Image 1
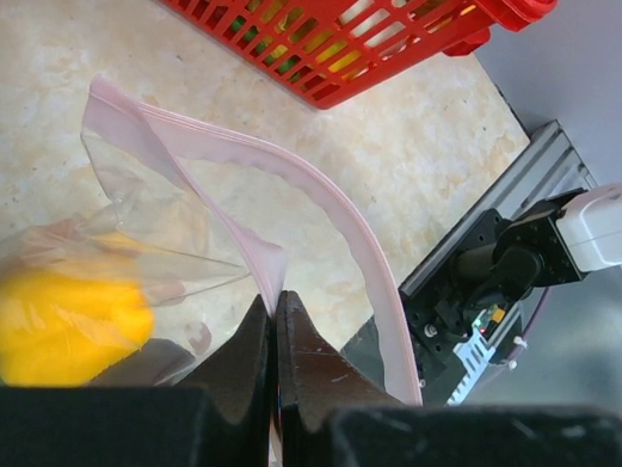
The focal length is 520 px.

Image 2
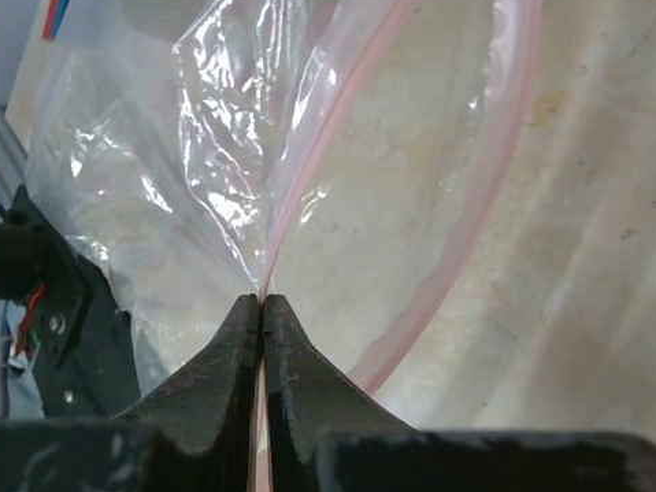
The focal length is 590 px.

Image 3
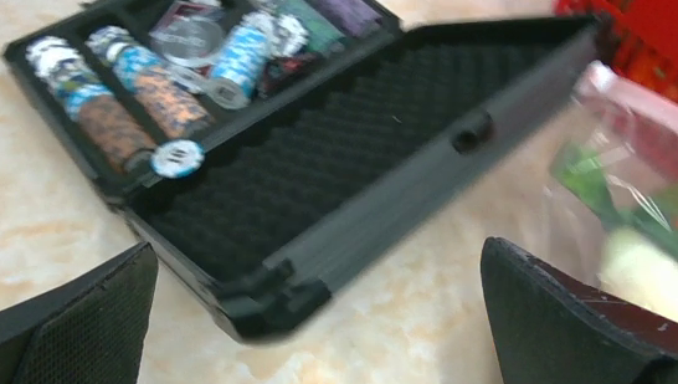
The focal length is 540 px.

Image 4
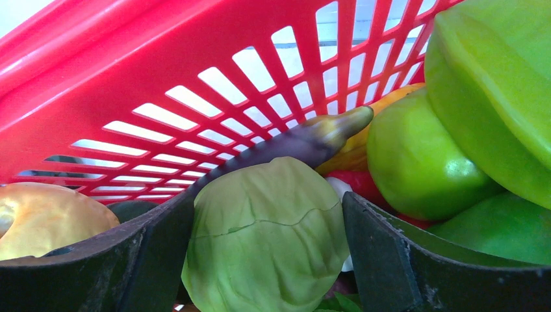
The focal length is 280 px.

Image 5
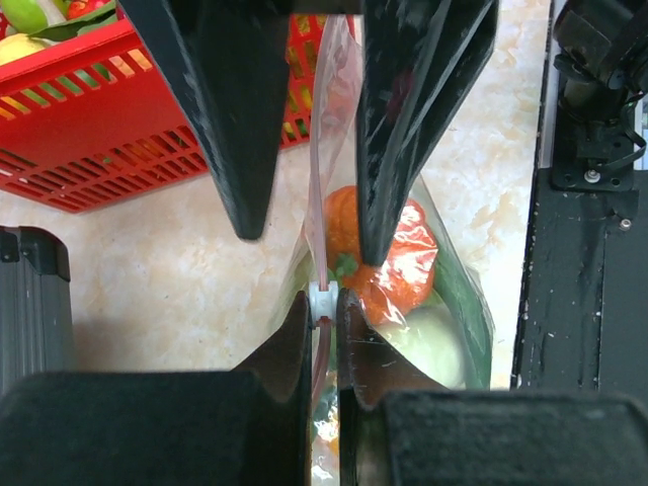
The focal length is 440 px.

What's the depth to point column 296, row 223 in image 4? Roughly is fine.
125 mm

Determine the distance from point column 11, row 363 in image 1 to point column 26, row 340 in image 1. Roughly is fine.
14 mm

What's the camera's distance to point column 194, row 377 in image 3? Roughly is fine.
395 mm

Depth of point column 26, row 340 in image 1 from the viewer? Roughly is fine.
250 mm

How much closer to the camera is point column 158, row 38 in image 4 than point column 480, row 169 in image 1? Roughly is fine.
568 mm

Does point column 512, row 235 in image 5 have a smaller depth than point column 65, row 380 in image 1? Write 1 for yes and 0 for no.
0

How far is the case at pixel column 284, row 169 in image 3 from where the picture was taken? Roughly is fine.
399 mm

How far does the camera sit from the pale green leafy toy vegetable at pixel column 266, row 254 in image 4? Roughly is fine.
118 mm

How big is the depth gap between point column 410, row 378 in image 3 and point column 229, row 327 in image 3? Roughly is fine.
153 mm

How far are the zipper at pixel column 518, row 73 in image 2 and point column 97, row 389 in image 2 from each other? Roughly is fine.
318 mm

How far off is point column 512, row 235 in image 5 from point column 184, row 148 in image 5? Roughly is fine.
342 mm

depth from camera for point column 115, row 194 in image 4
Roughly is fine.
186 mm

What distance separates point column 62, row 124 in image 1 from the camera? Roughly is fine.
395 mm

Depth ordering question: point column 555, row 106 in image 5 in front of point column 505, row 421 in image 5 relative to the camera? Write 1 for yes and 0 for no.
0

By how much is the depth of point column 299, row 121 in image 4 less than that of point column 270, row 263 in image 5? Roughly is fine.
279 mm

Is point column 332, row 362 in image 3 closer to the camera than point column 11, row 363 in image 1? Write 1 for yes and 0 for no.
0

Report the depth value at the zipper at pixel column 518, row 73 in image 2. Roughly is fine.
211 mm

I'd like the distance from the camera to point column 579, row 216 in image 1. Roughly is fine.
430 mm

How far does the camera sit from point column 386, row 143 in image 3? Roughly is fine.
387 mm

